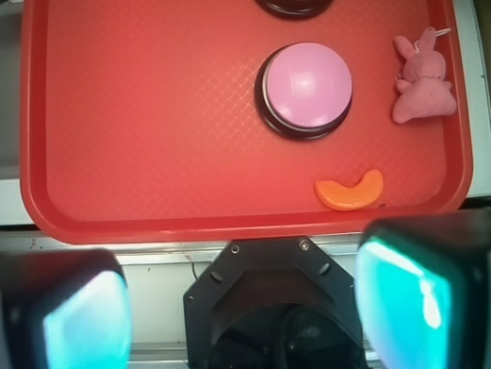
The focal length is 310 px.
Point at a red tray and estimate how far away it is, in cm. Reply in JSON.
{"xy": [148, 77], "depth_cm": 29.3}
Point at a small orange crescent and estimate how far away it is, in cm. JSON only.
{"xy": [351, 190], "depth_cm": 28.0}
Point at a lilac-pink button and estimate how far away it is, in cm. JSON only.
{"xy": [304, 87], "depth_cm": 25.5}
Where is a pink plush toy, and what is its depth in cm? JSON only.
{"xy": [423, 81], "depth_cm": 26.8}
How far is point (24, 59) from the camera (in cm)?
27.8
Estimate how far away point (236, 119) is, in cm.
29.1
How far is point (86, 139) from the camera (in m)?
0.289
